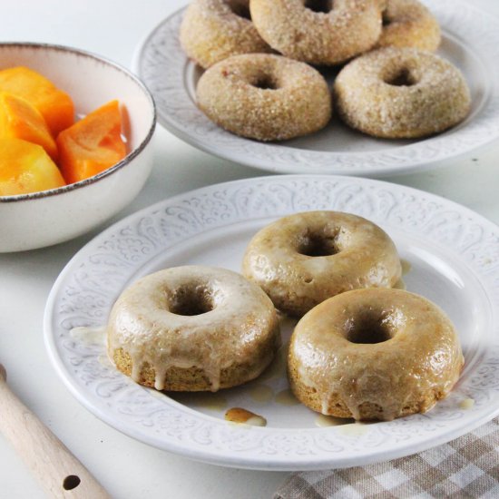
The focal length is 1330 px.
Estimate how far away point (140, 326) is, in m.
0.58
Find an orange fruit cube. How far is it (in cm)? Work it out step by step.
Pixel: (92, 143)
Edges: (64, 178), (119, 104)
Apparent span = √((119 - 64)² + (178 - 104)²) = 92 px
Real span ≈ 4.9 cm
Distance = focal length × real span / apparent span = 1330 × 4.9 / 92 = 70.8 cm
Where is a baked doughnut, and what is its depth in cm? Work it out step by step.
Pixel: (192, 329)
Edges: (107, 331), (278, 327)
Apparent span = √((278 - 107)² + (331 - 327)²) = 171 px
Real span ≈ 7.4 cm
Distance = focal length × real span / apparent span = 1330 × 7.4 / 171 = 57.6 cm
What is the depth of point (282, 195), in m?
0.70
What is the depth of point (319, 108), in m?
0.77
